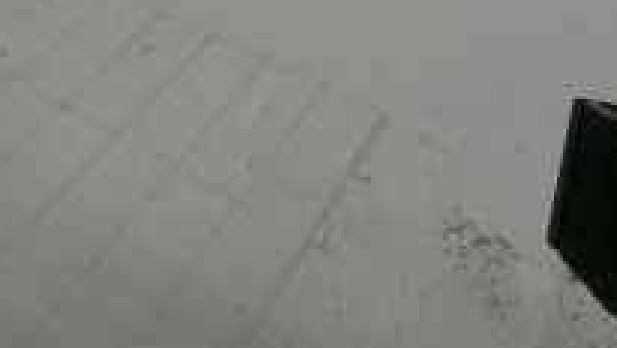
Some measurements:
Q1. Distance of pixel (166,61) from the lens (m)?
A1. Roughly 0.190 m.

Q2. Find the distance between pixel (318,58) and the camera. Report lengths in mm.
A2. About 198 mm from the camera.

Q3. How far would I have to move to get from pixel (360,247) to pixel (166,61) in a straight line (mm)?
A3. It comes to 79 mm.

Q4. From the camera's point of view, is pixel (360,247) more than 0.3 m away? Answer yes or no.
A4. no

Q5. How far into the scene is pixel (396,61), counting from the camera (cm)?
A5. I'd estimate 20.1 cm.

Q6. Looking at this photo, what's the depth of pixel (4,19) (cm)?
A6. 19.1 cm.

